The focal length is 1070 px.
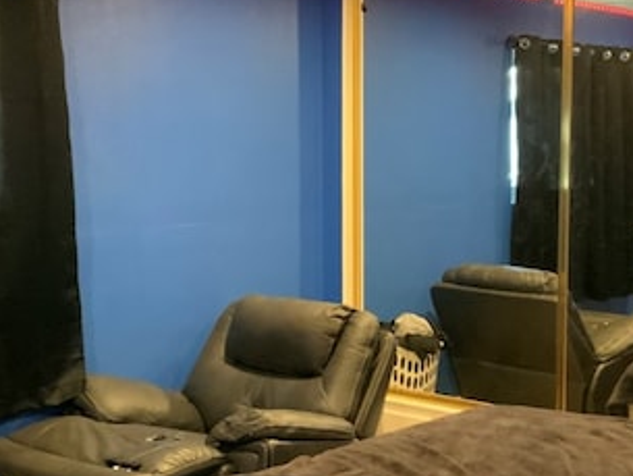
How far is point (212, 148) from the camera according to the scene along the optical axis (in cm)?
454

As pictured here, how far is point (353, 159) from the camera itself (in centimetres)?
504

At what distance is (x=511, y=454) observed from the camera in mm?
2695

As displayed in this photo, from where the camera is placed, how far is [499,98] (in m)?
4.98

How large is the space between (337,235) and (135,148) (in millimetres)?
1209

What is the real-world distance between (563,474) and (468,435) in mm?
390

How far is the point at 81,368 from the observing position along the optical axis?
3943 mm

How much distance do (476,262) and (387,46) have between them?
1092 mm

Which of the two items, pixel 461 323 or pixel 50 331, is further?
pixel 461 323

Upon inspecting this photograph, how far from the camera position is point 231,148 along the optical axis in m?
4.63

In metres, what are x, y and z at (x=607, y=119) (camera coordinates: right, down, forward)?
(1.24, -0.51, 4.57)

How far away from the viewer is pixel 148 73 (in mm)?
4277

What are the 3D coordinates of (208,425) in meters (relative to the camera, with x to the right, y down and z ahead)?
(-0.42, 0.73, 4.15)

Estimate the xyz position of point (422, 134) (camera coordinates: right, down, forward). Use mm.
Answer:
(501, -490, 5060)

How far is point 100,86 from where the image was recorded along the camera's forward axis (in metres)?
4.12

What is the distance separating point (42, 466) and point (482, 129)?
264cm

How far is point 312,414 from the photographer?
364 cm

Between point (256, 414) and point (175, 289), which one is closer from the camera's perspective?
point (256, 414)

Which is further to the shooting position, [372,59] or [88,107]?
[372,59]

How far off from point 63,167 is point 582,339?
7.24 ft

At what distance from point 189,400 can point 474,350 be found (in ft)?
4.40
